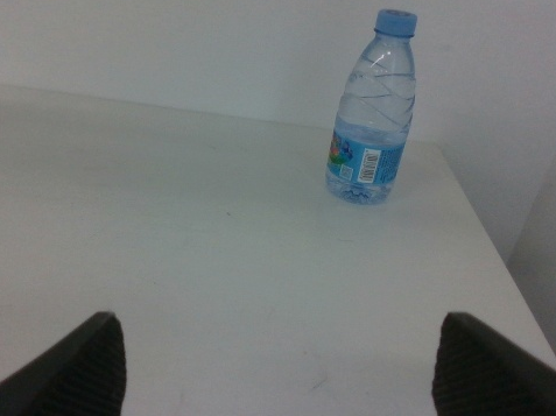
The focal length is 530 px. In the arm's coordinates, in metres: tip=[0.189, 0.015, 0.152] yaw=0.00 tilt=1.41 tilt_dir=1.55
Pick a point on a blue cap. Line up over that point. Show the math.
Blue cap: at (394, 21)
Where the gripper would land: below the image
Error right in the image ≈ 0.101 m
Error up in the image ≈ 0.351 m
Image right, in the arm's axes = (cos(yaw), sin(yaw)) = (cos(0.00), sin(0.00)) = (1.000, 0.000)
Image up, in the arm's axes = (-sin(yaw), cos(yaw)) = (0.000, 1.000)
Move = error right × image right + error up × image up = 0.101 × (1.000, 0.000) + 0.351 × (0.000, 1.000) = (0.101, 0.351) m
Target = tip + move = (0.189, 0.015) + (0.101, 0.351) = (0.290, 0.366) m
Length of the move = √(0.101² + 0.351²) = 0.365 m
Lined up already (within 0.02 m)? 0.365 ≥ 0.02, so no
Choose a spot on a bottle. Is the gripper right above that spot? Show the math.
Bottle: at (377, 103)
Where the gripper would land: below the image
Error right in the image ≈ 0.101 m
Error up in the image ≈ 0.342 m
Image right, in the arm's axes = (cos(yaw), sin(yaw)) = (cos(0.00), sin(0.00)) = (1.000, 0.000)
Image up, in the arm's axes = (-sin(yaw), cos(yaw)) = (0.000, 1.000)
Move = error right × image right + error up × image up = 0.101 × (1.000, 0.000) + 0.342 × (0.000, 1.000) = (0.101, 0.342) m
Target = tip + move = (0.189, 0.015) + (0.101, 0.342) = (0.290, 0.357) m
Length of the move = √(0.101² + 0.342²) = 0.357 m
Lined up (within 0.02 m)? 0.357 ≥ 0.02, so no
